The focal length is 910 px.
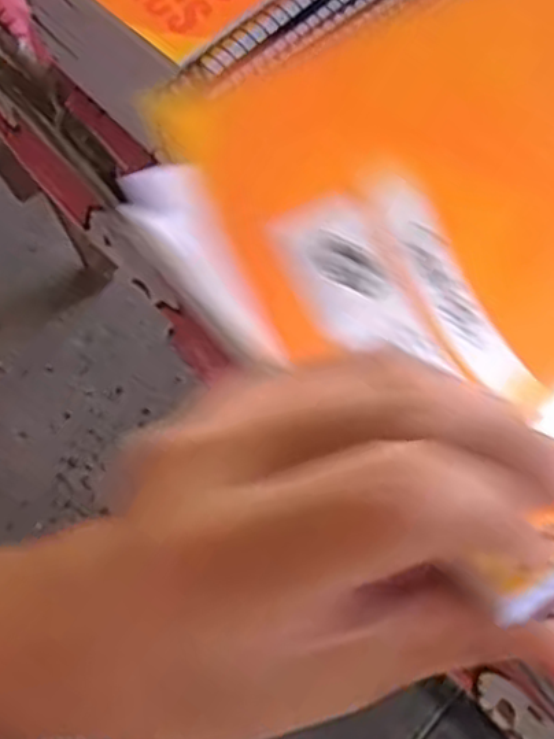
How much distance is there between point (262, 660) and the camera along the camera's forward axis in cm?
18.4

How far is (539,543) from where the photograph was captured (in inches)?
6.51

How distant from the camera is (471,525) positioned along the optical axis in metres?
0.160

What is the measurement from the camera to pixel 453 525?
0.524 feet

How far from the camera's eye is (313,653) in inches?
7.23

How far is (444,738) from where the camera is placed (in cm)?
56.1

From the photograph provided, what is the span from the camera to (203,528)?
0.166 meters

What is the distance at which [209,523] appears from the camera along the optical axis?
0.165m
